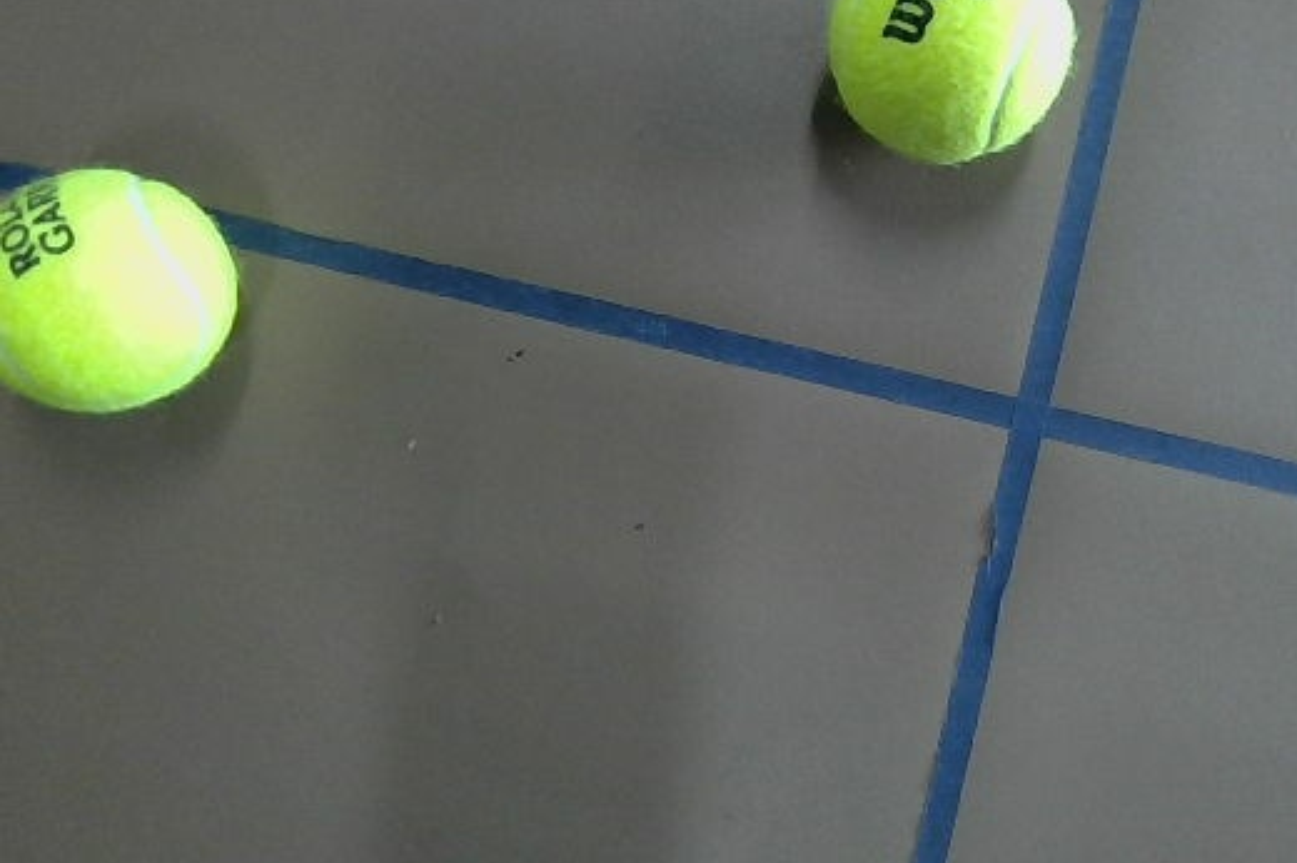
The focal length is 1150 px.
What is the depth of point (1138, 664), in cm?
35.5
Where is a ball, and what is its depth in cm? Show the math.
Position in the image: (118, 278)
Edges: (118, 170), (118, 410)
Span in the image = 410 - 170 = 240 px
Physical span ≈ 6.5 cm
Distance = focal length * physical span / span in the image = 1150 * 6.5 / 240 = 31.1 cm
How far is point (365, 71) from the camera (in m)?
0.364
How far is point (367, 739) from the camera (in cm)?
35.2
